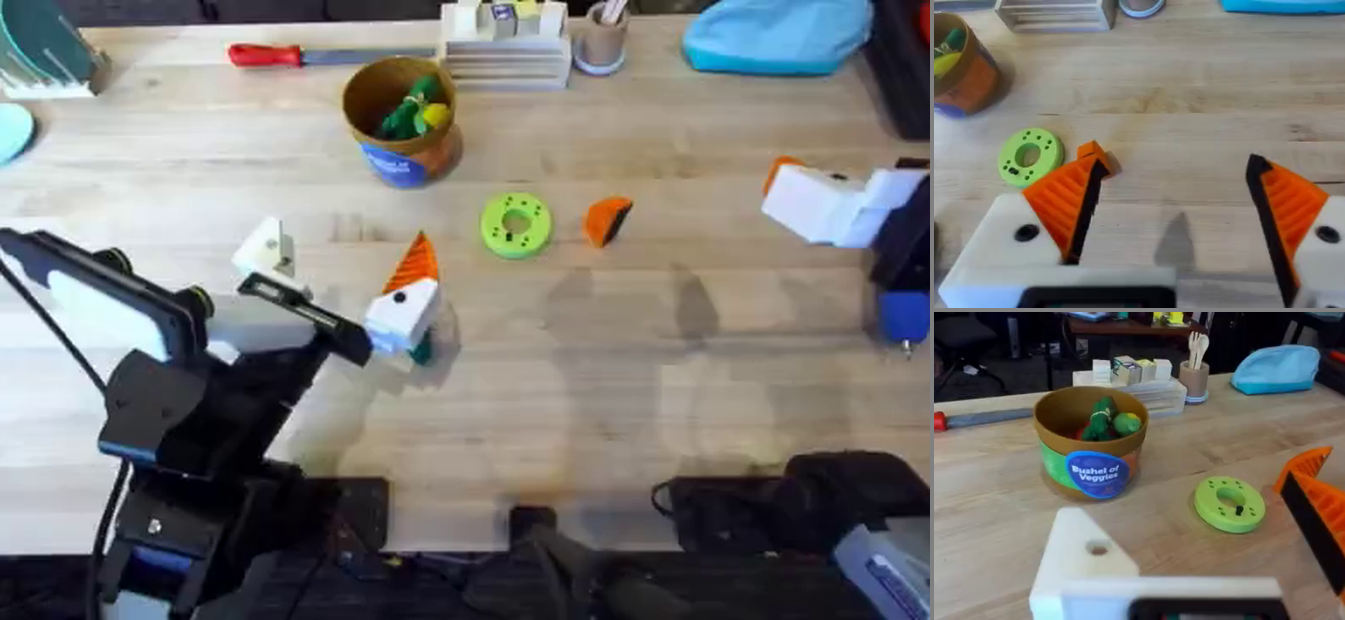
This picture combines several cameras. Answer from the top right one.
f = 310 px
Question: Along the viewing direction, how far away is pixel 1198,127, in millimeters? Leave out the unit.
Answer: 443

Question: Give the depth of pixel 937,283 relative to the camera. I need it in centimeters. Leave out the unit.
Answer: 43.2

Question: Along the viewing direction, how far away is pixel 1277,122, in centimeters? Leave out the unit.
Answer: 42.2

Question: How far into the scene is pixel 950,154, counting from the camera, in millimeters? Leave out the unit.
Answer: 504

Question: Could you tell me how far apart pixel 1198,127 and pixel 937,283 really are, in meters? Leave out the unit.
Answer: 0.400

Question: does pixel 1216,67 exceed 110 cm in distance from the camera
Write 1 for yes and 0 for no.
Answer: 0

